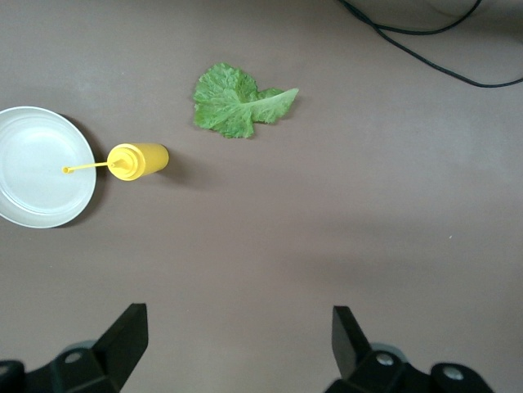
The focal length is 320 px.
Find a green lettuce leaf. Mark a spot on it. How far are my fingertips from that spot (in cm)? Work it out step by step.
Where the fingertips would meet: at (242, 313), depth ≈ 16.4 cm
Green lettuce leaf: at (227, 97), depth ≈ 51.5 cm
Forward = object depth - fingertip depth = 51.5 - 16.4 = 35.1 cm
Right of the fingertips ≈ -4.8 cm
Down from the fingertips ≈ -22.2 cm
Distance = √(forward² + right² + down²) = √(35.1² + (-4.8)² + (-22.2)²) = 41.8 cm
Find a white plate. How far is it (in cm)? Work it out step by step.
Position in the image: (41, 196)
Opposite edges: (48, 110), (48, 227)
Size in pixels = 227 - 110 = 117 px
True size ≈ 19.3 cm
Distance from the camera = focal length · true size / size in pixels = 320 · 19.3 / 117 = 52.8 cm
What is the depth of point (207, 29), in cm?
51.4
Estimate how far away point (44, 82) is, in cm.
51.6
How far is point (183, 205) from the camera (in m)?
0.56
